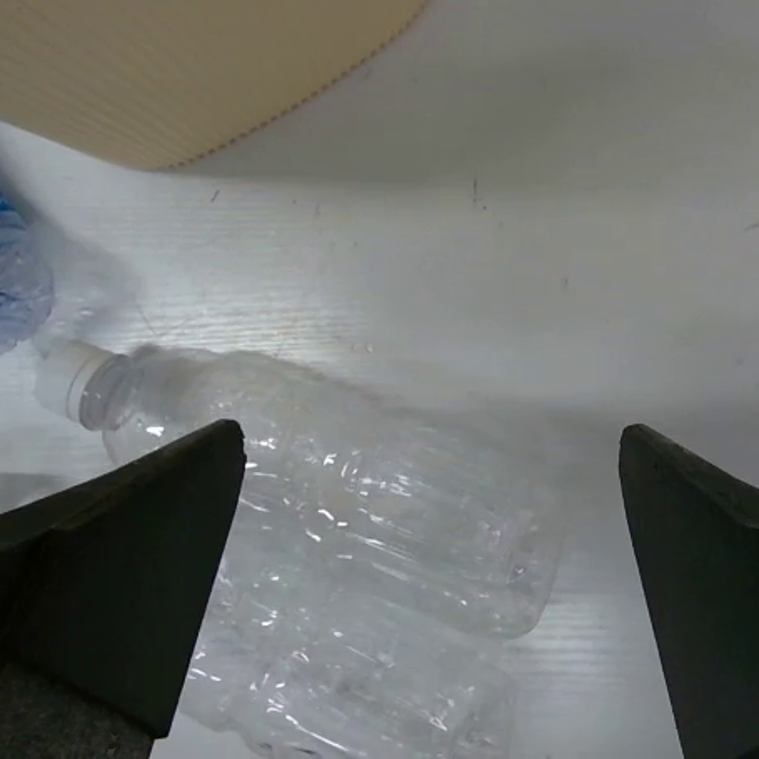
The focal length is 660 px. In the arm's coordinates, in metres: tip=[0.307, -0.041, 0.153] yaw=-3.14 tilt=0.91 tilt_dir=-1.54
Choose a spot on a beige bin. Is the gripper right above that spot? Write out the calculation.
Beige bin: pixel (144, 62)
Spot straight below the gripper: (454, 409)
Offset right in the image ~ -0.100 m
Offset up in the image ~ 0.118 m
Image right, in the arm's axes = (cos(yaw), sin(yaw)) = (cos(-3.14), sin(-3.14)) = (-1.000, -0.002)
Image up, in the arm's axes = (-sin(yaw), cos(yaw)) = (0.002, -1.000)
Move = offset right * image right + offset up * image up = -0.100 * (-1.000, -0.002) + 0.118 * (0.002, -1.000) = (0.100, -0.118) m
New position = tip + move = (0.307, -0.041) + (0.100, -0.118) = (0.407, -0.159) m
Distance to move = sqrt(0.100**2 + (-0.118)**2) = 0.155 m
Lined up (within 0.02 m)? 0.155 >= 0.02, so no
